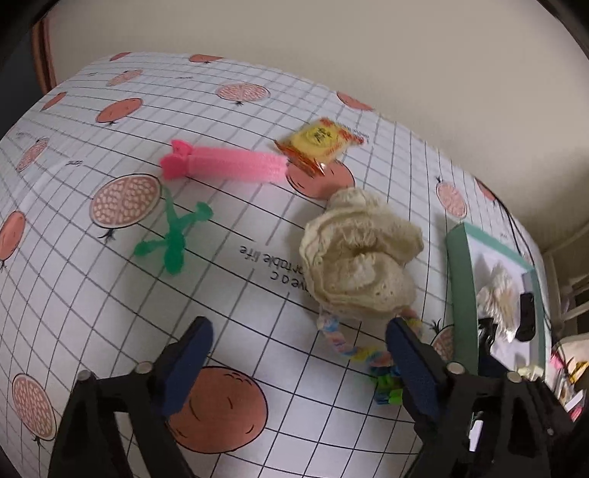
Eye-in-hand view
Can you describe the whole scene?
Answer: A table is covered with a white grid-patterned cloth printed with reddish fruit shapes. Scattered on it are a pink item, a green figure-like toy, a shiny wrapped packet, a cream fabric item and a multicoloured strand, with a pale green open box on the right. Dark gripper fingers reach in from the bottom.
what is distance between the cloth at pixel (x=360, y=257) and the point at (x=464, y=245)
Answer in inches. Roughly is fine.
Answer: 6 inches.
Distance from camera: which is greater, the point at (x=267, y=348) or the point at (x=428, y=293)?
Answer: The point at (x=428, y=293).
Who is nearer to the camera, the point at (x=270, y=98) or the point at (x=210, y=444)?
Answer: The point at (x=210, y=444).
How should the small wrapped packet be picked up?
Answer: Grip it gently by its edge so that whatever is inside isn't crushed.
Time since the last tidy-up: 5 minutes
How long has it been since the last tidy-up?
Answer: It has been 5 minutes since the last tidy-up.
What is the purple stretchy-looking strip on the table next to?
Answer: There's no purple strip; it's pink.
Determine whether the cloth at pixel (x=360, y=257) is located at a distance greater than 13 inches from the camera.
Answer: No.
